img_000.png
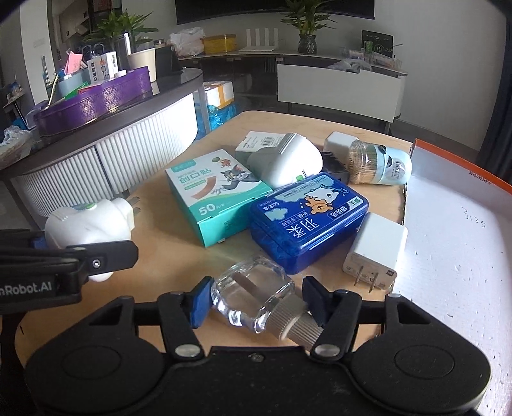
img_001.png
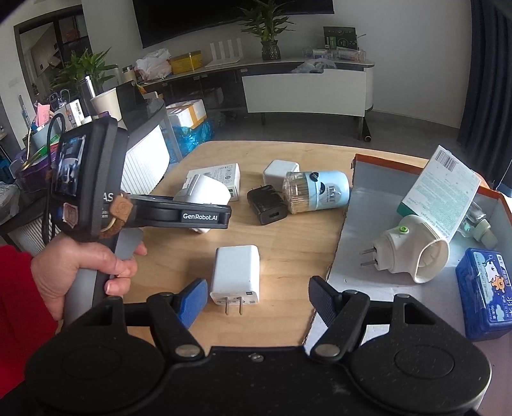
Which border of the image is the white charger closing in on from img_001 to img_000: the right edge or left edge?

right edge

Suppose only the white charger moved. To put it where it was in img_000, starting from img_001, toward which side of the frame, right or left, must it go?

right

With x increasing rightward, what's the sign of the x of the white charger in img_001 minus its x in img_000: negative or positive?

negative

